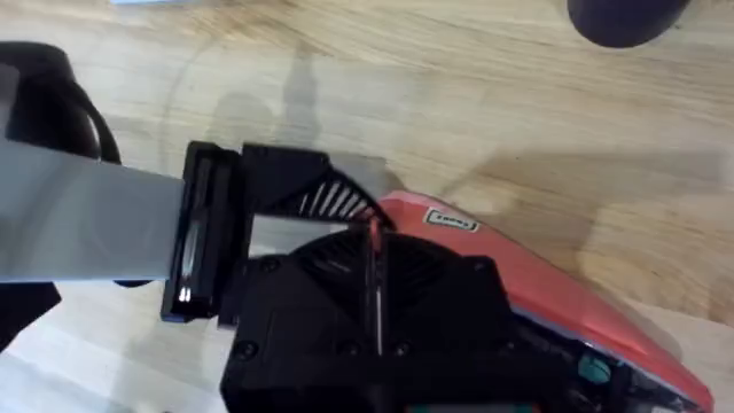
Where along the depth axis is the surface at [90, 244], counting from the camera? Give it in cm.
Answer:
about 18.8 centimetres
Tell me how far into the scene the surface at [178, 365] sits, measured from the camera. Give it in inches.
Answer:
about 15.4 inches
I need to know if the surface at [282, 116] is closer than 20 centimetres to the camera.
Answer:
no
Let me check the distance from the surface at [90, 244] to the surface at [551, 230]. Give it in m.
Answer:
about 0.286 metres
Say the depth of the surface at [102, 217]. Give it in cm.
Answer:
about 19.3 centimetres
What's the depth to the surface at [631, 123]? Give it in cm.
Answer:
about 29.8 centimetres
